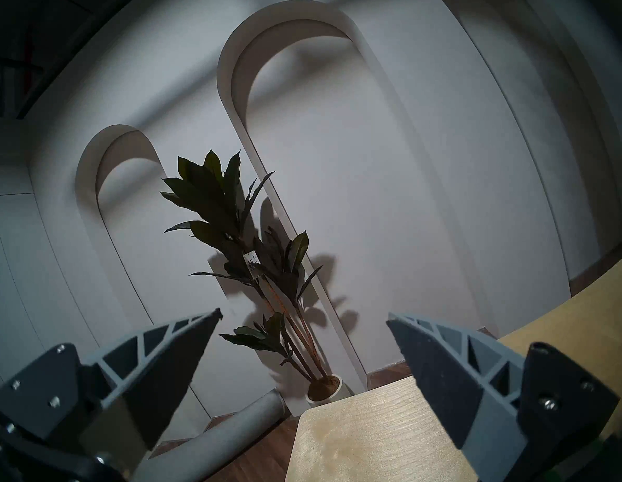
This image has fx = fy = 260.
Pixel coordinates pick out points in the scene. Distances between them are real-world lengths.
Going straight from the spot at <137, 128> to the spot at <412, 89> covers 155.6 cm.
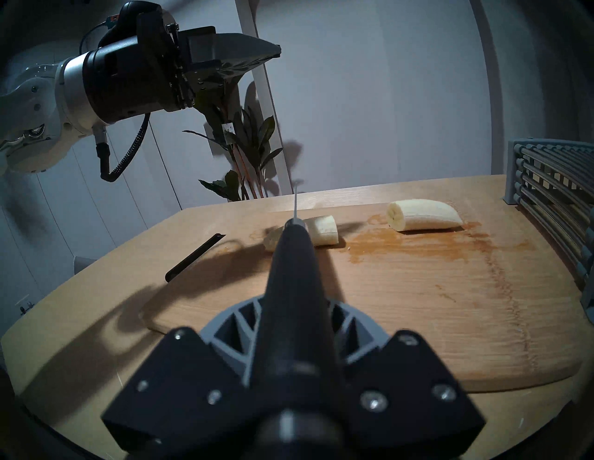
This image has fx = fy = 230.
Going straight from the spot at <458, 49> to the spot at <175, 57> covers 141.2 cm.
